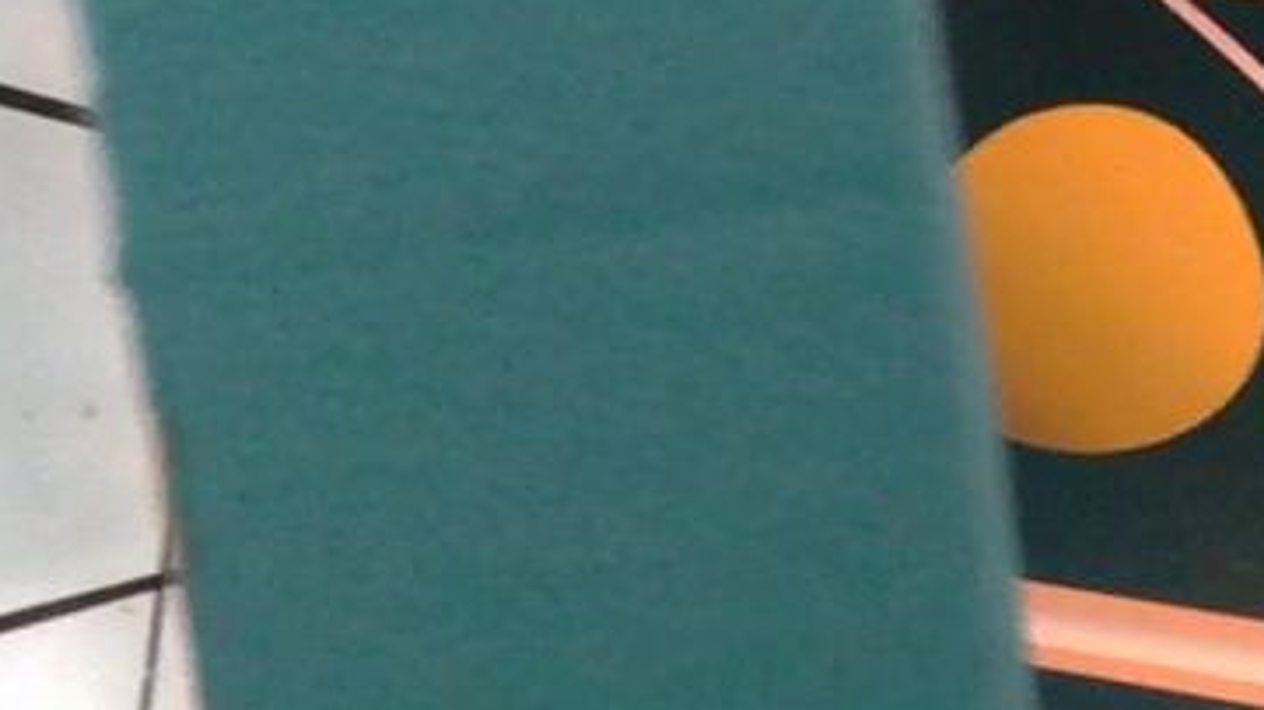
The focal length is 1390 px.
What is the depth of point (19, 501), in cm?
26.8
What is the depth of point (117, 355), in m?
0.293
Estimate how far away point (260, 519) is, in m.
0.052
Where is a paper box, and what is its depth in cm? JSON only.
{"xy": [565, 288], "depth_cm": 5.2}
